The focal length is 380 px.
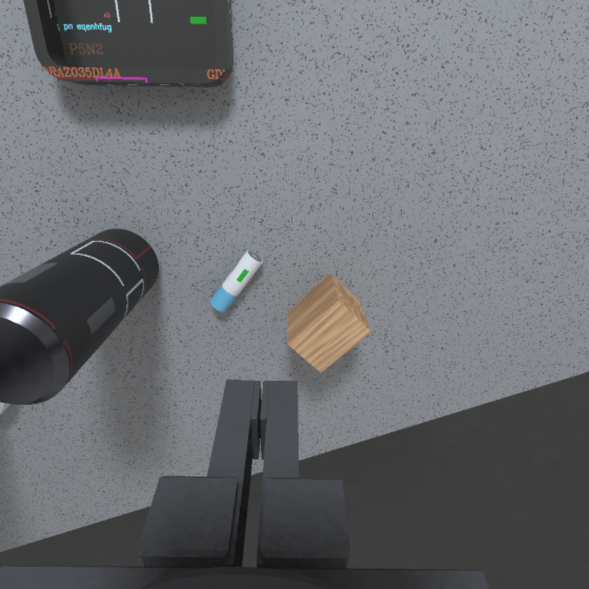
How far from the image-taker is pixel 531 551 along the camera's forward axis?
154.9 cm

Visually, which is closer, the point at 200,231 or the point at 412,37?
the point at 412,37

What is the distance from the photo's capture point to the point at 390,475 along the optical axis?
1.371 m

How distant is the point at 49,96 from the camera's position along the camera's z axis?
24.1cm

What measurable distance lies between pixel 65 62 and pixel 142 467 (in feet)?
1.110

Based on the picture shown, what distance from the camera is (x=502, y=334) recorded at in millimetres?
314

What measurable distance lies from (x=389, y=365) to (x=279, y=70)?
237 millimetres

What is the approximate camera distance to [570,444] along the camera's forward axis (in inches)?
51.99

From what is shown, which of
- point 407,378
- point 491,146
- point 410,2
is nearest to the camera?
point 410,2

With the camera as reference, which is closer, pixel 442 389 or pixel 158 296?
pixel 158 296

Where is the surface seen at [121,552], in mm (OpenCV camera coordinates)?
(-694, 1035, 1522)

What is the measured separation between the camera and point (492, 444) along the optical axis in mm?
1316

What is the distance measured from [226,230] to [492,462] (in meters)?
1.461

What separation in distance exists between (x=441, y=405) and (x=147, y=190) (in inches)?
11.88

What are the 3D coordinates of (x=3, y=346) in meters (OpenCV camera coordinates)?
(-0.122, 0.022, 0.159)

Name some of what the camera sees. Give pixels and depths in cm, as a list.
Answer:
- block (326, 323): 25.1 cm
- can (68, 311): 17.5 cm
- battery (236, 281): 27.7 cm

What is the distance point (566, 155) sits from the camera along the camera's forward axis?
0.259 meters

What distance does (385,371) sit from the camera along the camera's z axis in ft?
1.075
